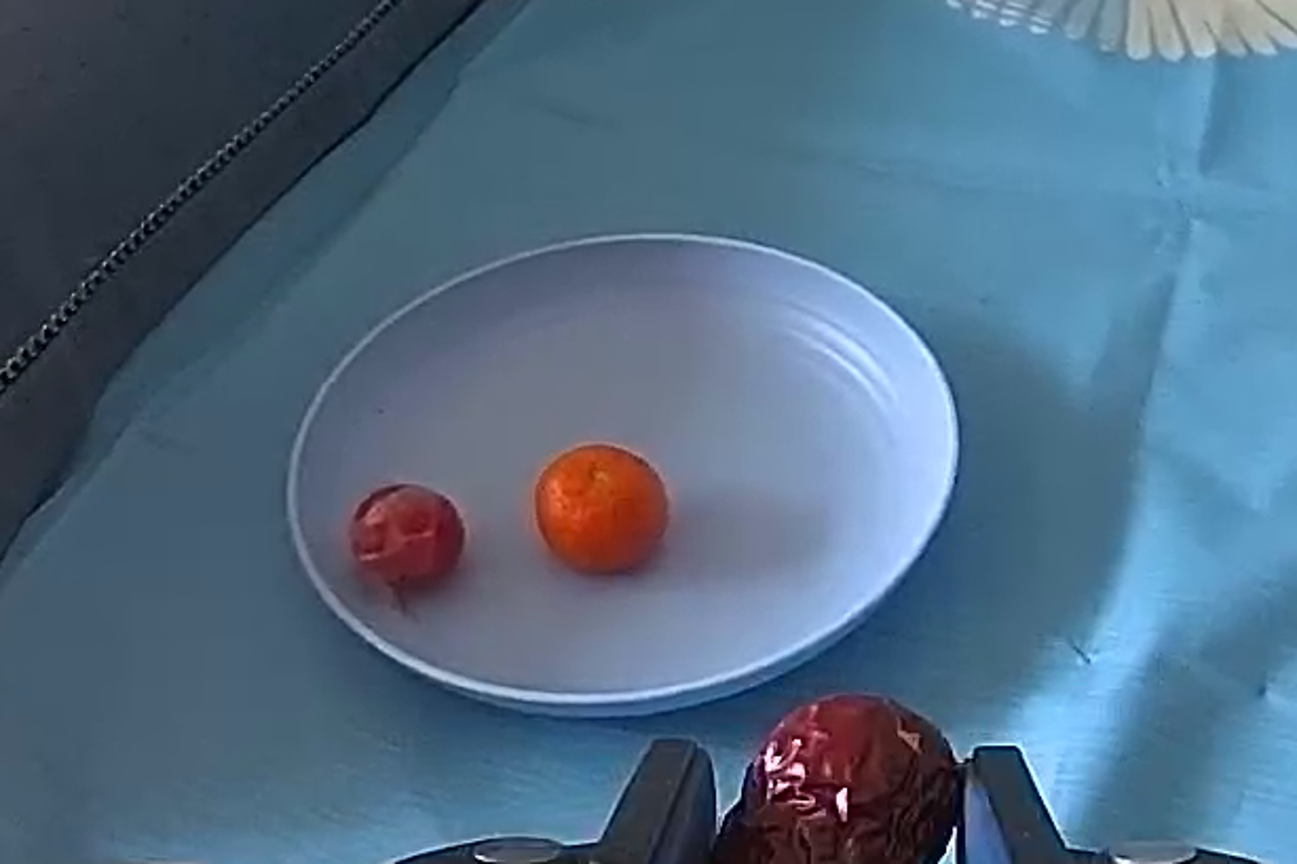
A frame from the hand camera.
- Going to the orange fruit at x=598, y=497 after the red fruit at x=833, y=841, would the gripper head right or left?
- left
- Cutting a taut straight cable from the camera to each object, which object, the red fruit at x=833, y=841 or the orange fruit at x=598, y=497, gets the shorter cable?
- the red fruit
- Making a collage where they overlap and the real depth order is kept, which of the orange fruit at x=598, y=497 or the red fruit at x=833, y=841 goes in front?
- the red fruit
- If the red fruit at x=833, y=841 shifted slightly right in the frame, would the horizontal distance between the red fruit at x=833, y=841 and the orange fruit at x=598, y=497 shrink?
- no
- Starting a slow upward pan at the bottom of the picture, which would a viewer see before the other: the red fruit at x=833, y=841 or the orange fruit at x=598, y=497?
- the red fruit
